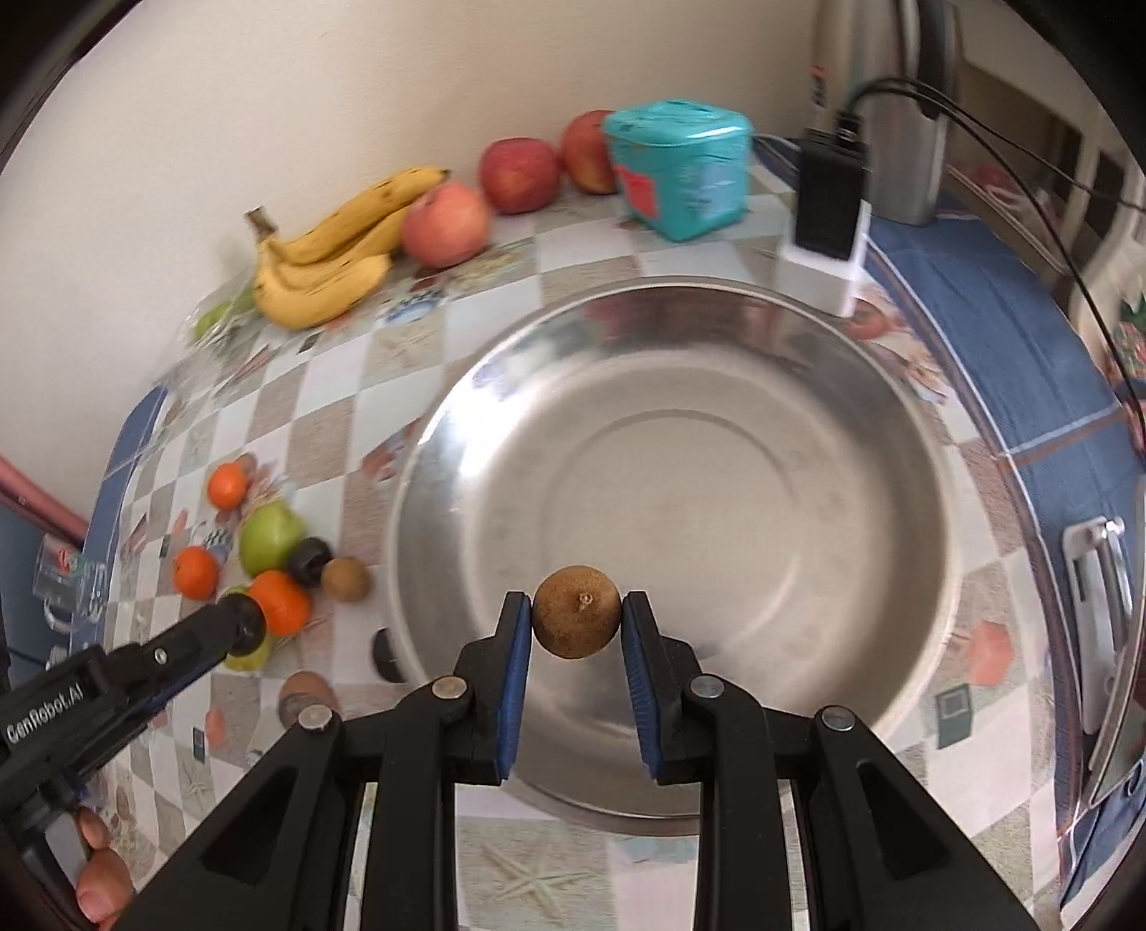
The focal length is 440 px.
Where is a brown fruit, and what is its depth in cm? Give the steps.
Pixel: (574, 602)
Opposite edges: (576, 565), (576, 658)
Span in the image = 658 − 565 = 93 px
Real span ≈ 2.6 cm
Distance from the camera = focal length × real span ÷ span in the image = 440 × 2.6 ÷ 93 = 12.3 cm
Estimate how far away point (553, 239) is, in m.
0.293
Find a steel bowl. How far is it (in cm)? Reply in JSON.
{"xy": [690, 437], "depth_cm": 19.8}
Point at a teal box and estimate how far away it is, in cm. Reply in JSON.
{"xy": [678, 156], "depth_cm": 19.8}
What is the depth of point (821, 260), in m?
0.190
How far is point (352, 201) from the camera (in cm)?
30.1
